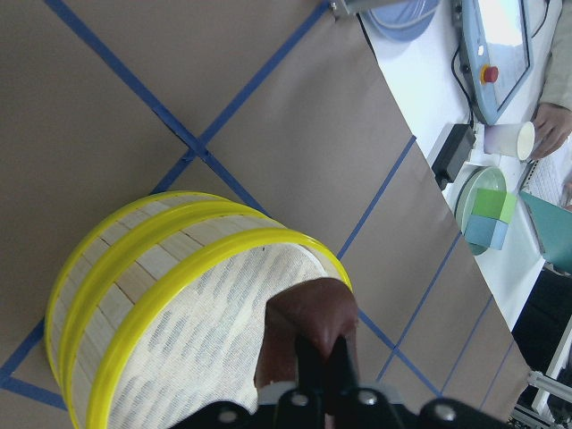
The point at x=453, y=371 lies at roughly 0.824 metres from the camera.
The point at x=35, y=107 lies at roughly 0.290 metres from the camera.
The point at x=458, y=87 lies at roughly 0.760 metres from the camera.
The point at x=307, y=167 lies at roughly 0.466 metres from the camera.
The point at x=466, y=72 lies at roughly 0.751 metres from the camera.
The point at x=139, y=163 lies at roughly 0.345 metres from the camera.
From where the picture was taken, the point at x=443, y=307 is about 0.743 metres away.
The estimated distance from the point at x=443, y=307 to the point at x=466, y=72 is 0.428 metres.
